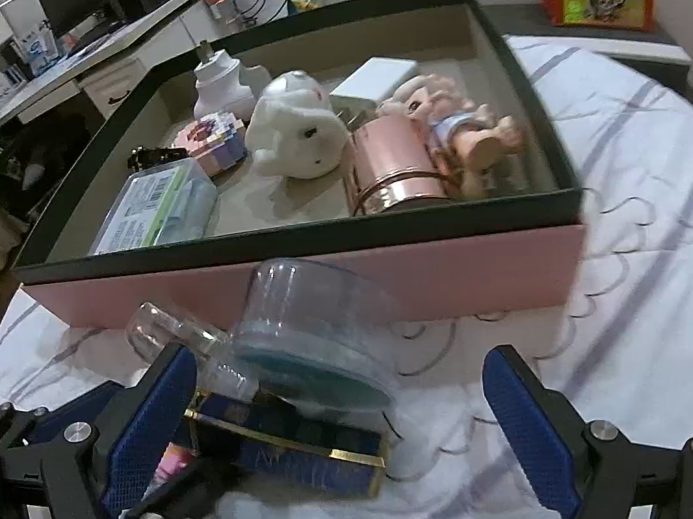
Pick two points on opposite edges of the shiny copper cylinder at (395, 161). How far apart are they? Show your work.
Actual span ≈ 3.6 cm
Edges: (344, 173), (428, 154)
Span in pixels = √((428 − 344)² + (173 − 154)²) = 86 px
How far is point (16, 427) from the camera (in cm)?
12.2
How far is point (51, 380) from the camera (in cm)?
18.9
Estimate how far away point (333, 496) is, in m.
0.118
